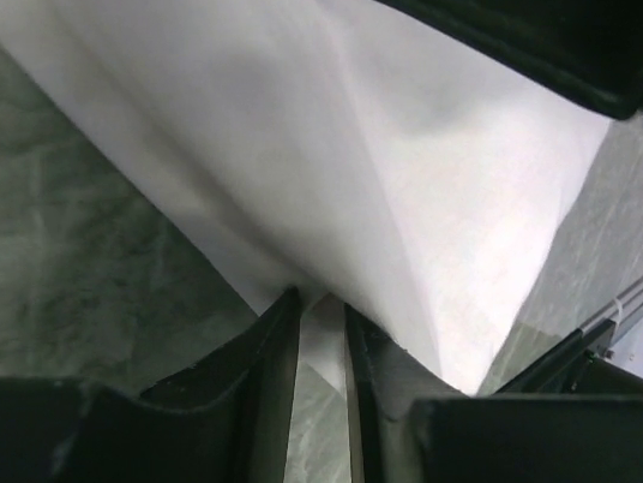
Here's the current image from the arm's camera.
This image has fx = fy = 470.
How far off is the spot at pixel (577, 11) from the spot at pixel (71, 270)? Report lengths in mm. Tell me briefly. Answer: I'd say 117 mm.
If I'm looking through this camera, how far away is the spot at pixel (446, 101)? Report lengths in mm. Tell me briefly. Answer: Maybe 166 mm.
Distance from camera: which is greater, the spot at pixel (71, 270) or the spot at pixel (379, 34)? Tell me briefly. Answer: The spot at pixel (379, 34) is the farther one.
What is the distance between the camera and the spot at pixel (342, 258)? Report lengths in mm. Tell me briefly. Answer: Somewhere near 143 mm.
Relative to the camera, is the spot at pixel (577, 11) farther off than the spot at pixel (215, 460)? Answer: Yes
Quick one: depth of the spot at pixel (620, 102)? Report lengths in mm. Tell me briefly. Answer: That's 74 mm.
